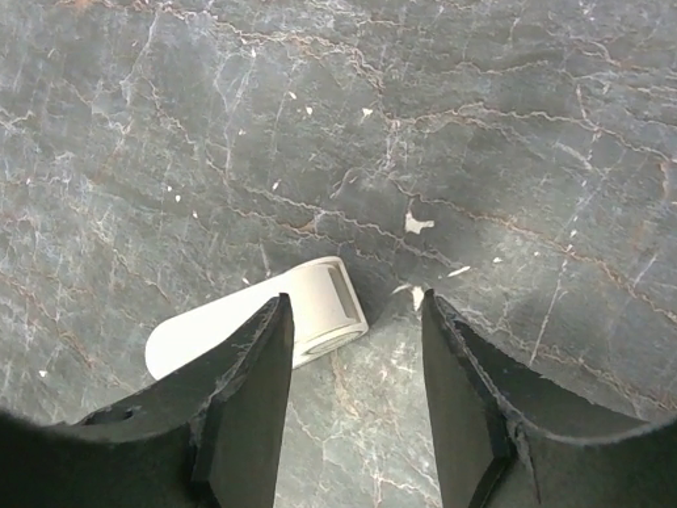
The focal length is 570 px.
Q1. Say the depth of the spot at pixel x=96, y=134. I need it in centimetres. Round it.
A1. 29 centimetres

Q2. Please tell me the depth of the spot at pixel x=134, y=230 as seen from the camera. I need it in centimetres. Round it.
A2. 27 centimetres

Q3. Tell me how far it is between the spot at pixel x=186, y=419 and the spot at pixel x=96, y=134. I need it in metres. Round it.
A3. 0.26 metres

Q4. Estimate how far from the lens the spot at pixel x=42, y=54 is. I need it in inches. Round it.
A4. 13 inches

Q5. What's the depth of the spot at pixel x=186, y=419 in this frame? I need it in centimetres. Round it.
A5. 7 centimetres

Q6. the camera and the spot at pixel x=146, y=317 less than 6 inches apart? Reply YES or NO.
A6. NO

